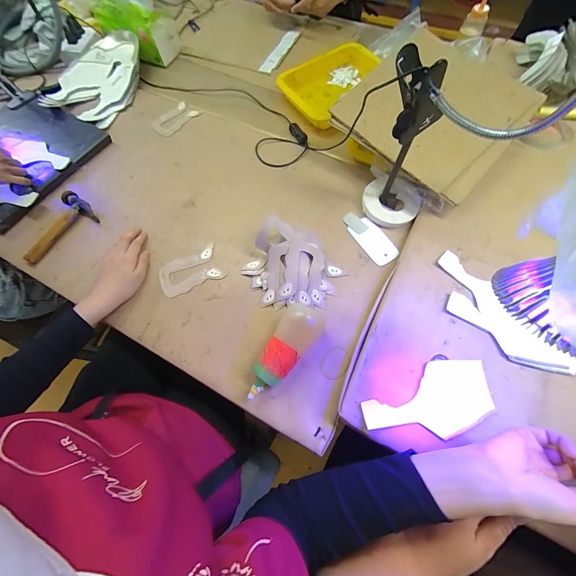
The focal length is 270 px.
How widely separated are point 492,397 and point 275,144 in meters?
0.610

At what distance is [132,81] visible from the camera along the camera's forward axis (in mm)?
664

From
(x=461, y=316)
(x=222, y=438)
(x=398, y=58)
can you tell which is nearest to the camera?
(x=398, y=58)

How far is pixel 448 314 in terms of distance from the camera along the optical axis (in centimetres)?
42.2

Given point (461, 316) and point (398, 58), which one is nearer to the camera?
point (398, 58)

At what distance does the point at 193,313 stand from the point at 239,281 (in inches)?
3.80

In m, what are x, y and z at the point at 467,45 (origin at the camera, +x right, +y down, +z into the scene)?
(0.366, -0.495, 0.548)

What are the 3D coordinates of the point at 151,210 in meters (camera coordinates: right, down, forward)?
(-0.279, -0.160, 0.547)

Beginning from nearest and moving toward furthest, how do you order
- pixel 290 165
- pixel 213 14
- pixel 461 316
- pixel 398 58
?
pixel 398 58, pixel 461 316, pixel 290 165, pixel 213 14

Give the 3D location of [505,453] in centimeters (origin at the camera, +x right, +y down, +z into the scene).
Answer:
(20.6, 15.7, 25.6)

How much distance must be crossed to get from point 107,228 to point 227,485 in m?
0.520

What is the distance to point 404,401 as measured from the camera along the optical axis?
1.234ft

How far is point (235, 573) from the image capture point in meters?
0.222

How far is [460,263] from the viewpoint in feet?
1.489

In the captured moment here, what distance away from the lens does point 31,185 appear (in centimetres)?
54.6

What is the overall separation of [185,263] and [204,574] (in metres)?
0.423

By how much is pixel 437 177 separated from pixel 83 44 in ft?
3.068

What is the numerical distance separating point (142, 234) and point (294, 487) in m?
0.497

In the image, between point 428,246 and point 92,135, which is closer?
point 428,246

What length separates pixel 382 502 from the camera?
281 millimetres

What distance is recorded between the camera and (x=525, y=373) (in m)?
0.387

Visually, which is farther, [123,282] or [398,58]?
[123,282]

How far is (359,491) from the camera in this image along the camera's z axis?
0.299 m
